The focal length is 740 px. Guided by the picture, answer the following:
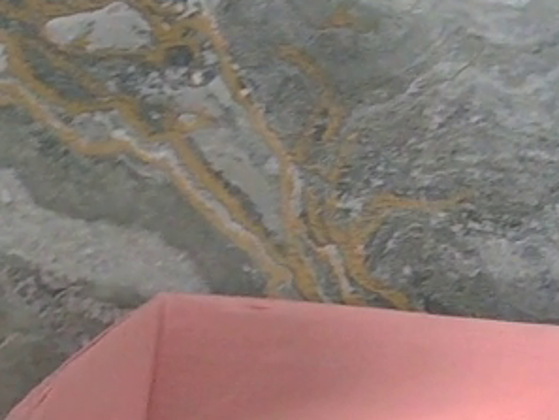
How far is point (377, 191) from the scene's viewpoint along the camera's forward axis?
0.446ft

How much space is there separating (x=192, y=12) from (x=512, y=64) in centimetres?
6.4

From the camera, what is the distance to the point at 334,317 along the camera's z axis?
0.424ft

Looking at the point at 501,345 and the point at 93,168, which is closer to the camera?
the point at 93,168

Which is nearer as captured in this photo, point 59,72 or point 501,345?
point 59,72

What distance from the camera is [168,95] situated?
0.125 m

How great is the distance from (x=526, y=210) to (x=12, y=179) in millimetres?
95

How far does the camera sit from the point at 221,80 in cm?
12.8

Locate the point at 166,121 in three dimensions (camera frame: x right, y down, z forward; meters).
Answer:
(-0.019, -0.015, 0.125)

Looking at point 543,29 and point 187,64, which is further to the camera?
point 543,29

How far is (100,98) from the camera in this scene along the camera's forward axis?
0.122m

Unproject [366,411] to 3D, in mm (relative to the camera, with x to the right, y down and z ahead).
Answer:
(15, 36, 129)

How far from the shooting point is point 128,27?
0.124m

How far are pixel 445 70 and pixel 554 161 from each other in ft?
0.096

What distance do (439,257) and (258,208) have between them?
1.42 inches

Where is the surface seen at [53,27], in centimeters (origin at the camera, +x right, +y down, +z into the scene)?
(-3.7, -2.9, 12.0)

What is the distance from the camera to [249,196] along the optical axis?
128 millimetres

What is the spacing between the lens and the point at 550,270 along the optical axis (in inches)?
5.77

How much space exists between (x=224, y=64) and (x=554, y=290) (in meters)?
0.078

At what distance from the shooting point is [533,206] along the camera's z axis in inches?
5.77
